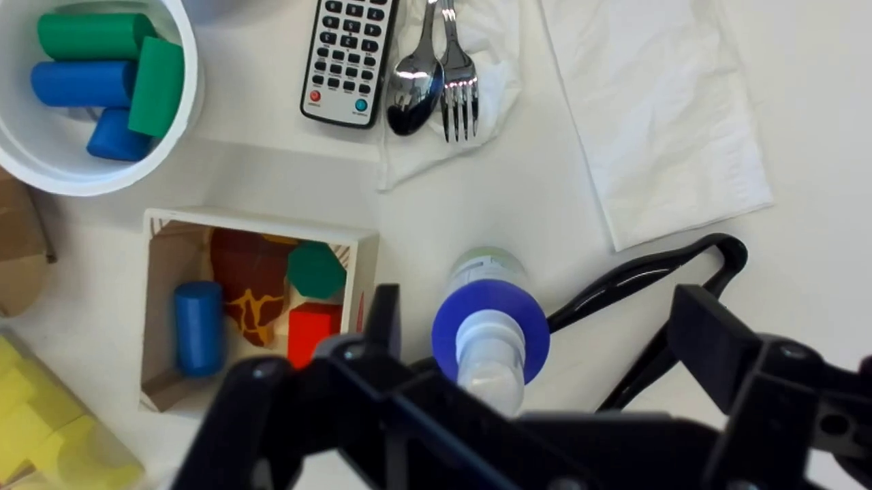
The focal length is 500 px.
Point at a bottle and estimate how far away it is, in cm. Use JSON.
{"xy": [492, 337], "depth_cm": 18.4}
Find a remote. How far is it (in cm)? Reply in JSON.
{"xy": [352, 31], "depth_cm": 31.9}
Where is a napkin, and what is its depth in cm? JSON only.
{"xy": [649, 65], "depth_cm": 32.7}
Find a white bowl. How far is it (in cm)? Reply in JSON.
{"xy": [46, 158], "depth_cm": 32.2}
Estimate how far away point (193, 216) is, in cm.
30.5
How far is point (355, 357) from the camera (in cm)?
11.2
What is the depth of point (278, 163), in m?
0.356
